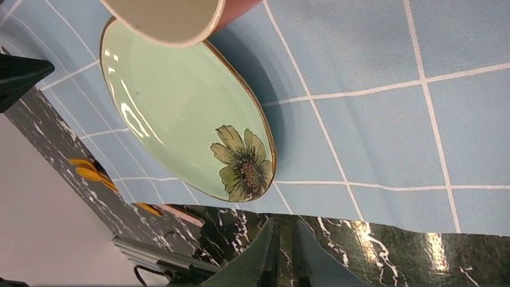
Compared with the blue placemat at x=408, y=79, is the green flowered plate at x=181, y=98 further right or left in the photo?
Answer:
Left
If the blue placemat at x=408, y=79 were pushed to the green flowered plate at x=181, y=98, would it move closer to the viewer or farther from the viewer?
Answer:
Farther
